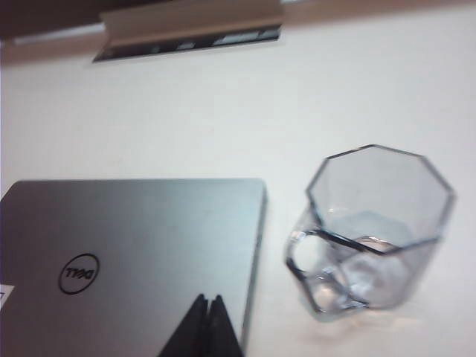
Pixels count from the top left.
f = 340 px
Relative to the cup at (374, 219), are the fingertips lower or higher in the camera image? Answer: lower
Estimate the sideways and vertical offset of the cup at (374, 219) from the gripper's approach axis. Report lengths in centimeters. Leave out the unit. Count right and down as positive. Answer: +12.3, +10.9
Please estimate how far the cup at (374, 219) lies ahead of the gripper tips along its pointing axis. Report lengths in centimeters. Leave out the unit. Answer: 17.9
